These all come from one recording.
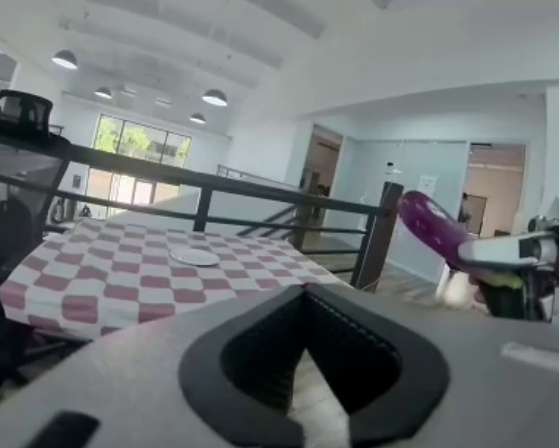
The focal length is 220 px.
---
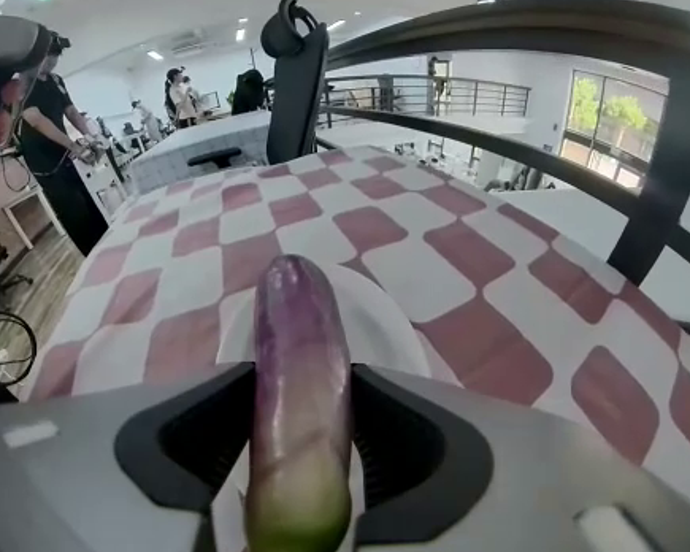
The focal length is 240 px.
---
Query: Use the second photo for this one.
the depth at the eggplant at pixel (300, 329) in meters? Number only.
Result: 0.10
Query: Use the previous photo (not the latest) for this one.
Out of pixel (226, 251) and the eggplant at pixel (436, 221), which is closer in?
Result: eggplant at pixel (436, 221)
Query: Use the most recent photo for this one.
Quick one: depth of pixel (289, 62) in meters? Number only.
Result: 0.60
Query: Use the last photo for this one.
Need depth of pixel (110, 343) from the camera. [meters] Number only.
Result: 0.15
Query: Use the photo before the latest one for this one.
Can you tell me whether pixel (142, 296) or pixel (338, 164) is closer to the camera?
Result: pixel (142, 296)
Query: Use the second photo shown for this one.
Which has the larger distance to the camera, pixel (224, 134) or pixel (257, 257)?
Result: pixel (224, 134)
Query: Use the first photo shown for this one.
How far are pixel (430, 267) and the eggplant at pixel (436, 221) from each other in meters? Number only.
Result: 4.01
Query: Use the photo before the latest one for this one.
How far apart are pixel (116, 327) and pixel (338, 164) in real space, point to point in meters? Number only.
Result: 4.90
